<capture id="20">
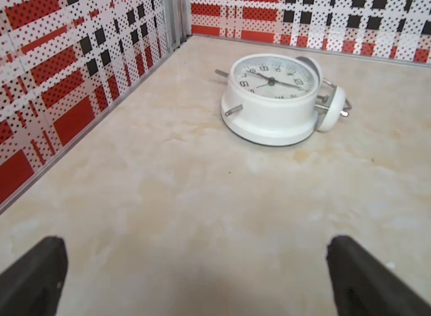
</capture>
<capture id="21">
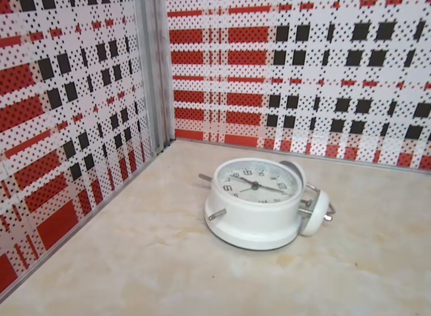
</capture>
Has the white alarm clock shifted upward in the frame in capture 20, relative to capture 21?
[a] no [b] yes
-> b
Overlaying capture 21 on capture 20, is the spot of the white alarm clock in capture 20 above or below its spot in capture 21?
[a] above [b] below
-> a
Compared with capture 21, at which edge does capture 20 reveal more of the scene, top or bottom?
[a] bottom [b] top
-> a
